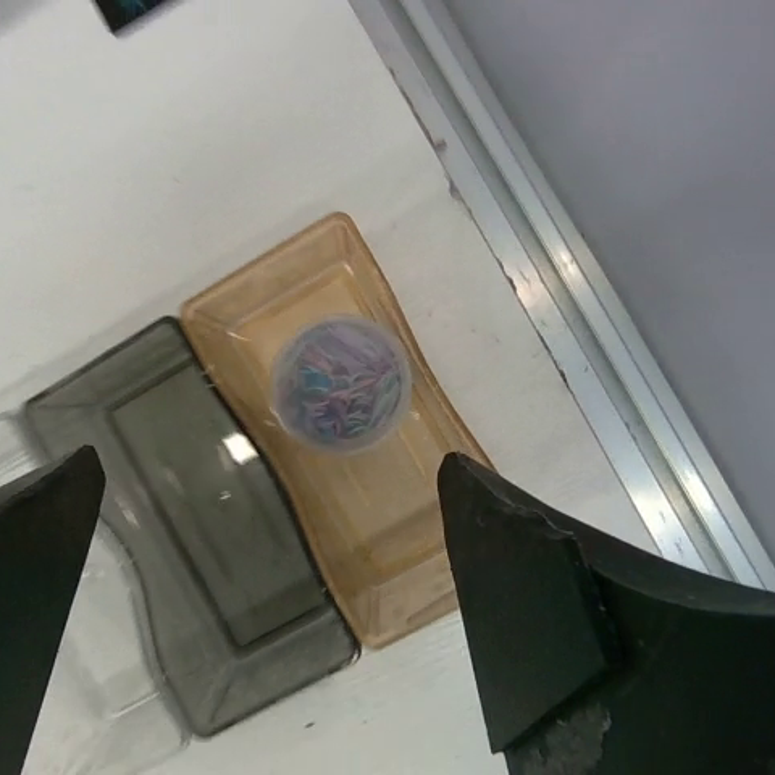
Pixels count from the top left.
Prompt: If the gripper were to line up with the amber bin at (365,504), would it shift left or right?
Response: right

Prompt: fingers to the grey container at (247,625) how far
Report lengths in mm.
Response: 200 millimetres

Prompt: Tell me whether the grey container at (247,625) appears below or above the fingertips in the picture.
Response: below

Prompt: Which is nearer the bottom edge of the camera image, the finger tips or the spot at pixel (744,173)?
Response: the finger tips

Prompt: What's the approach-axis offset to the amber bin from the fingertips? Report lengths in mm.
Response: 76 millimetres

